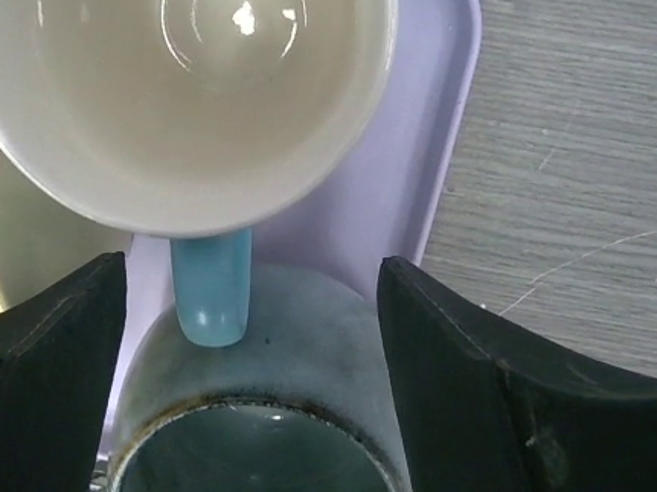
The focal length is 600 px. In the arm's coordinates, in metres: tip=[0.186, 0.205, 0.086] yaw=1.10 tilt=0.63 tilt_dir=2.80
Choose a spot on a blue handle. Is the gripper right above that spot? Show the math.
Blue handle: pixel (211, 267)
Spot straight below the gripper: (249, 268)
Offset right in the picture ≈ -0.008 m
Offset up in the picture ≈ 0.006 m
Picture right, in the arm's axes = (cos(yaw), sin(yaw)) = (cos(1.10), sin(1.10)) = (0.454, 0.891)
Picture up, in the arm's axes = (-sin(yaw), cos(yaw)) = (-0.891, 0.454)
Move = offset right × picture right + offset up × picture up = -0.008 × (0.454, 0.891) + 0.006 × (-0.891, 0.454) = (-0.009, -0.004) m
Target = tip + move = (0.186, 0.205) + (-0.009, -0.004) = (0.177, 0.201) m
Length of the move = √((-0.009)² + (-0.004)²) = 0.010 m
Lined up (within 0.02 m)? 0.010 < 0.02, so yes
